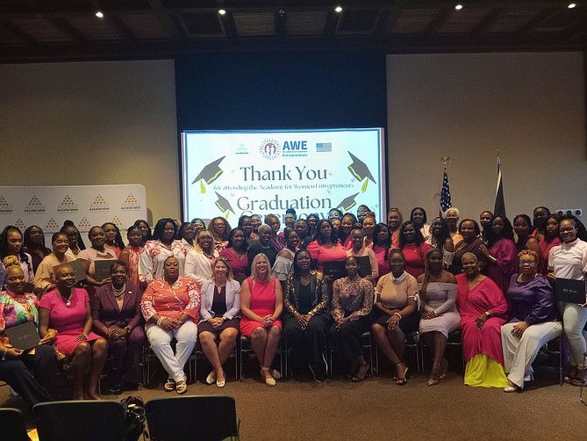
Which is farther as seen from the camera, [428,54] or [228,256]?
[428,54]

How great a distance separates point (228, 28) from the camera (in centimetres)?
799

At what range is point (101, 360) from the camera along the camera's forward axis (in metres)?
4.64

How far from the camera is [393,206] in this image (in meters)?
8.72

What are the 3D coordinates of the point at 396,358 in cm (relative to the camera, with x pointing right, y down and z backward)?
(106, 143, -502)

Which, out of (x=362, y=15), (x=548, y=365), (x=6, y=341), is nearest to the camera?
(x=6, y=341)

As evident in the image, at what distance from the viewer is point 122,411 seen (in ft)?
8.13

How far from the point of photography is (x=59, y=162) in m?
8.72

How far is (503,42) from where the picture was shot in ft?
28.6

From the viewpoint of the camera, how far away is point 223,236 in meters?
6.34

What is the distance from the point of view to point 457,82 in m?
8.79

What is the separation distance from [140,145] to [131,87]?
41.3 inches

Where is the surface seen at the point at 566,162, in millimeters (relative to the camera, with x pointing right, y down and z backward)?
(5013, -1072, -8902)

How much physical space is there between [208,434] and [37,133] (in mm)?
7956

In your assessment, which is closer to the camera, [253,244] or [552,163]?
[253,244]

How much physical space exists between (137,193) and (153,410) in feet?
20.1

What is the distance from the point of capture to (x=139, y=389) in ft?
16.0

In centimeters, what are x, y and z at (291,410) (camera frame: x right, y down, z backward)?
(-2, 167, -427)

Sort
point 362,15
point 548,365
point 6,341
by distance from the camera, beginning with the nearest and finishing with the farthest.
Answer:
point 6,341
point 548,365
point 362,15

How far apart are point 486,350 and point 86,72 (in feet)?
25.9

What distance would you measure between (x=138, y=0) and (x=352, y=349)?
19.1ft

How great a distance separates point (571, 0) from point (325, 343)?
6.17 metres

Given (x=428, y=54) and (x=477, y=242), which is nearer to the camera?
(x=477, y=242)
